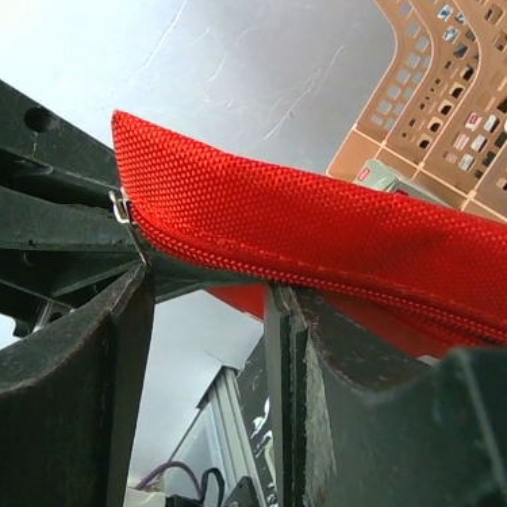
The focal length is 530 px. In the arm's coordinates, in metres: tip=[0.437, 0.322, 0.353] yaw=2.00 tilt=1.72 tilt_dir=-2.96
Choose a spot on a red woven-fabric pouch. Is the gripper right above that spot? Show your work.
Red woven-fabric pouch: at (475, 280)
Where the gripper would land: (208, 271)
Offset right in the image ≈ 0.048 m
Offset up in the image ≈ -0.027 m
Image right, in the arm's axes = (cos(yaw), sin(yaw)) = (cos(2.00), sin(2.00)) = (-0.416, 0.909)
Image up, in the arm's axes = (-sin(yaw), cos(yaw)) = (-0.909, -0.416)
Move = offset right × image right + offset up × image up = 0.048 × (-0.416, 0.909) + (-0.027) × (-0.909, -0.416) = (0.005, 0.055) m
New position = tip + move = (0.437, 0.322) + (0.005, 0.055) = (0.442, 0.377) m
Length of the move = √(0.005² + 0.055²) = 0.055 m
Lined up (within 0.02 m)? 0.055 ≥ 0.02, so no
